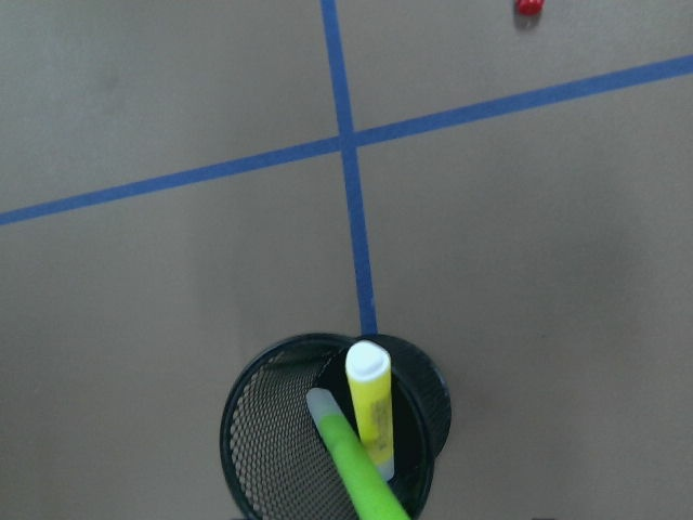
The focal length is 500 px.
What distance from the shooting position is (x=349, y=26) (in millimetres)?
318

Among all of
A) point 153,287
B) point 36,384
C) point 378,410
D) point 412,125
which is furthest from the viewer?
point 36,384

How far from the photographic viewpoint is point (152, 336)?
13.36 inches

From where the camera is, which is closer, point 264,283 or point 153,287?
point 264,283

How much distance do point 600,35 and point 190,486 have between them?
14.23 inches

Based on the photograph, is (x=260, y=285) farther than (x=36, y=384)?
No

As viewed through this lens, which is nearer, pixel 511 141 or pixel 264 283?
pixel 511 141

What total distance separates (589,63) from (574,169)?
59mm

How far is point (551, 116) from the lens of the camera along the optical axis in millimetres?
275

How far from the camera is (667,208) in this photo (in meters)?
0.253

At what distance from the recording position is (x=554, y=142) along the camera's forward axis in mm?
273

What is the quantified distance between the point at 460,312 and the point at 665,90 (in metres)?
0.157

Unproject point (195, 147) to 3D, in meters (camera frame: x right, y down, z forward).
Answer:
(-0.104, -0.076, 0.344)

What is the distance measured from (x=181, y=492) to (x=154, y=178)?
8.32 inches

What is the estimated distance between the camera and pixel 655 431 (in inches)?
9.59

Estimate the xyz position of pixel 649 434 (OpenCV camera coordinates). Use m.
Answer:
(0.149, 0.087, 0.245)

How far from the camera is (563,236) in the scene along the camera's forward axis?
266 mm

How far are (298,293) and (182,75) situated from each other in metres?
0.180

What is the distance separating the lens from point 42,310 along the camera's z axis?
0.371 m

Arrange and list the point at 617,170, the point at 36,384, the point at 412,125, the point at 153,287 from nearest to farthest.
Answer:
1. the point at 617,170
2. the point at 412,125
3. the point at 153,287
4. the point at 36,384

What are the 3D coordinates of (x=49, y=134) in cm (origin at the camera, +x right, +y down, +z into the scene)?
(-23.2, -9.6, 38.8)

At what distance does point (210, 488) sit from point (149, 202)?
19.5 centimetres

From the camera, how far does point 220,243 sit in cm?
33.1
